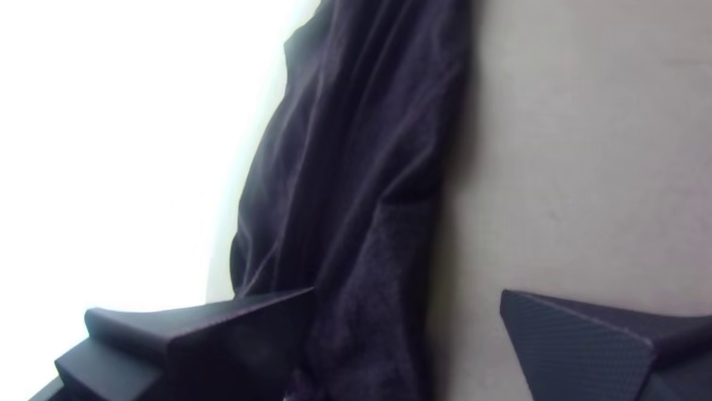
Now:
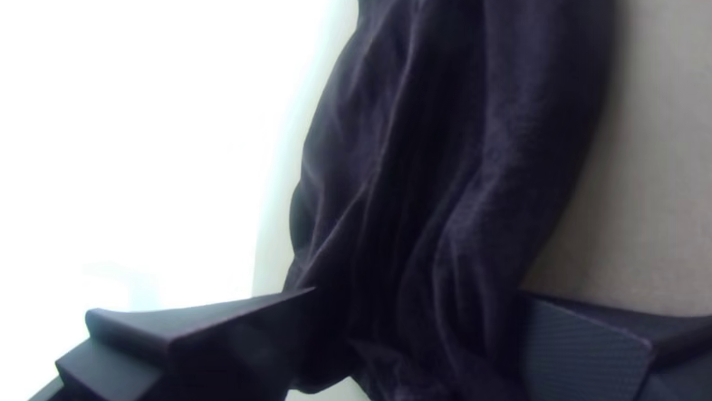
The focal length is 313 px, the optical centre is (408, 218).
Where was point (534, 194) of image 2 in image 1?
[387, 267]
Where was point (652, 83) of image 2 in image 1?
[481, 182]
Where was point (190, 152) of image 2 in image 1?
[163, 194]
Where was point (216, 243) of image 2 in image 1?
[187, 278]
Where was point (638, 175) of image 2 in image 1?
[460, 253]
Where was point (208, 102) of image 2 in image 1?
[178, 147]
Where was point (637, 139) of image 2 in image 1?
[463, 226]
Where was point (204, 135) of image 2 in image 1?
[175, 178]
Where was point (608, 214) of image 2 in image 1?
[440, 279]
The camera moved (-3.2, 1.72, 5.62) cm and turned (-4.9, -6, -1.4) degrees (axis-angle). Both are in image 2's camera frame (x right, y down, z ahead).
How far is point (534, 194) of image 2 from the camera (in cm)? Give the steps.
Same point in image 1: (387, 267)
Lens distortion: too large to triangulate
Estimated depth ≈ 8.8 cm
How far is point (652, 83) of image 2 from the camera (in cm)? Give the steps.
Same point in image 1: (481, 182)
Lens distortion: too large to triangulate
Estimated depth ≈ 7.0 cm
